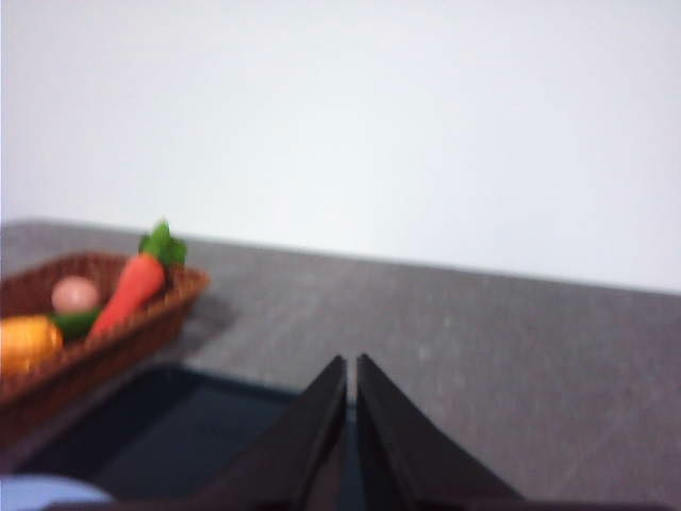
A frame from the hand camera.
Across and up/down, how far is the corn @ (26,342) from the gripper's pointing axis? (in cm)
Left: 27.4 cm and down: 14.5 cm
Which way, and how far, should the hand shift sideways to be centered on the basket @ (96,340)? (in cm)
Left: 20.4 cm
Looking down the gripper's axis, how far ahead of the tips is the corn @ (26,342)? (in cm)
~25.0 cm
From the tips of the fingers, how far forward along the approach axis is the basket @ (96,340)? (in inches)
~9.2 in
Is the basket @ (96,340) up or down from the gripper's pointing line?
Down
